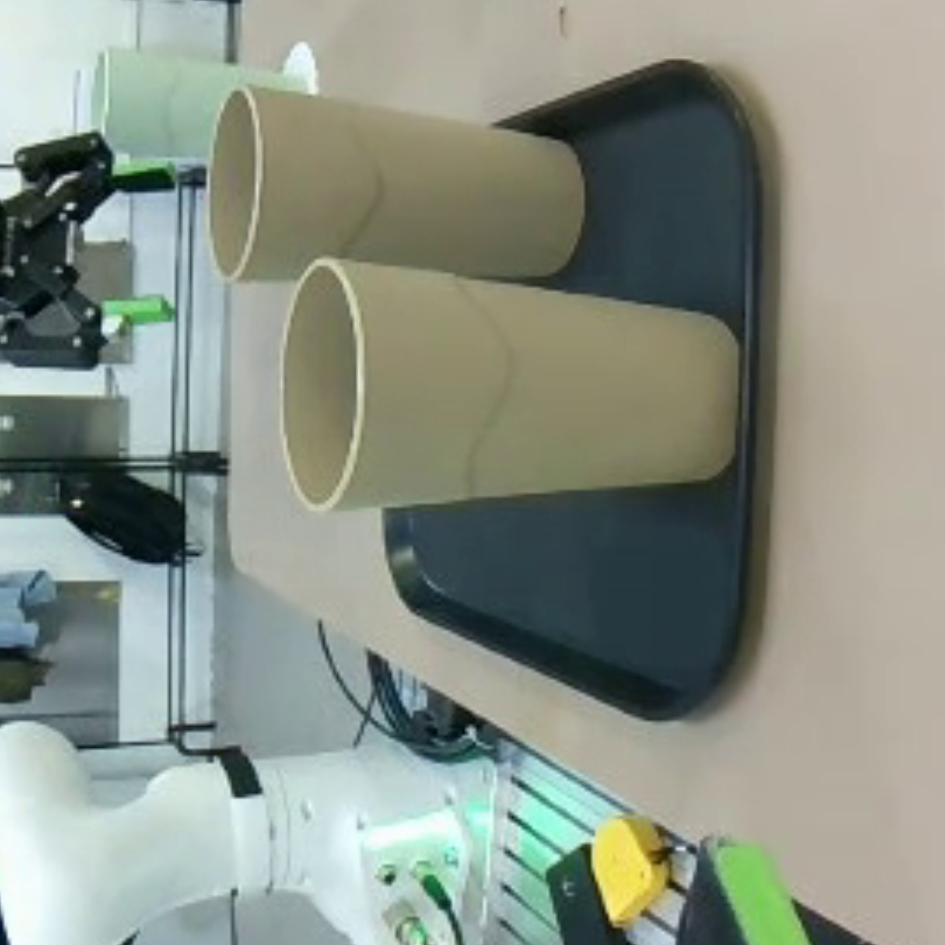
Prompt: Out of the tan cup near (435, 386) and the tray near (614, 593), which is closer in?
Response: tan cup

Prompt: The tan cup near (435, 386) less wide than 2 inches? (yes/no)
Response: No

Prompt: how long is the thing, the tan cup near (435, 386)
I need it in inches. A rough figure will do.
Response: 7

